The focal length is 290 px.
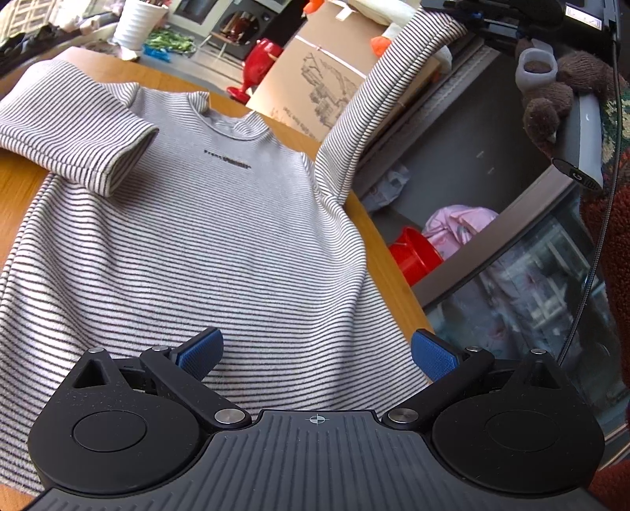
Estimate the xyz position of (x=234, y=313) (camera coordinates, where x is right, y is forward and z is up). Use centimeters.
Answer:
(-5.2, 18.2, -3.5)

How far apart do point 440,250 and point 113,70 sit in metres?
1.550

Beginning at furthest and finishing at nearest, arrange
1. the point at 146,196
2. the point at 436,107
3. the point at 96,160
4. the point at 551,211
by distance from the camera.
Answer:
the point at 436,107 → the point at 551,211 → the point at 146,196 → the point at 96,160

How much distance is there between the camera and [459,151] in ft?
6.394

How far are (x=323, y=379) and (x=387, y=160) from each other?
58.95 inches

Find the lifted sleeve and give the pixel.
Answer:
[386,79]

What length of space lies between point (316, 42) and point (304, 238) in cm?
93.9

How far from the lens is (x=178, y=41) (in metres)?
2.171

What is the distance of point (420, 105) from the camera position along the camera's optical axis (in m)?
1.219

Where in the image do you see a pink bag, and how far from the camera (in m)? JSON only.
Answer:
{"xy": [461, 228], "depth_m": 1.316}

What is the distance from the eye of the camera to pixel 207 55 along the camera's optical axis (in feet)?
8.172

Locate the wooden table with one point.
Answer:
(24, 181)

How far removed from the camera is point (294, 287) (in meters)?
0.239

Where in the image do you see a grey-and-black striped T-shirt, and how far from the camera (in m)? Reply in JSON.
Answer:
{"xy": [189, 236], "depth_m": 0.199}

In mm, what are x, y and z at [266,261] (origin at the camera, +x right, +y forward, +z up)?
(-40, 237, -2)

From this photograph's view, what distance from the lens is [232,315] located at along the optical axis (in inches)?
7.14

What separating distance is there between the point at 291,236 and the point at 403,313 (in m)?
0.168

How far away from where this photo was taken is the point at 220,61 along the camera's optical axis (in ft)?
8.470

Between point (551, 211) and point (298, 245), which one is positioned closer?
point (298, 245)

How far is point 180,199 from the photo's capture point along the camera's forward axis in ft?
0.705

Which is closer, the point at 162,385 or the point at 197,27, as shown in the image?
the point at 162,385

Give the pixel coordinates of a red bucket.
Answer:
(417, 256)
